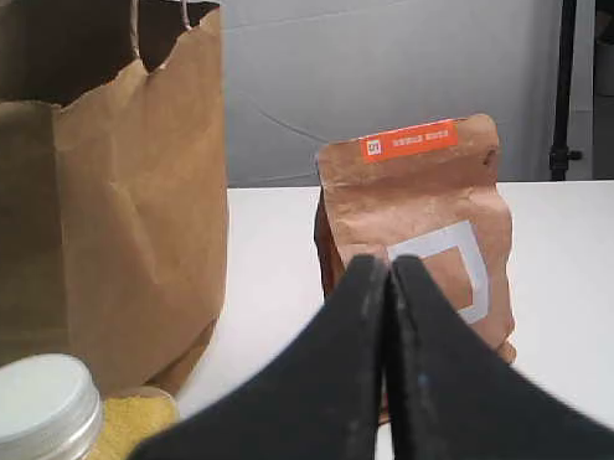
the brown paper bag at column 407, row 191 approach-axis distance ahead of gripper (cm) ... 25
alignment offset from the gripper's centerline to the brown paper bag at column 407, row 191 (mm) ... right by 20 and down by 77
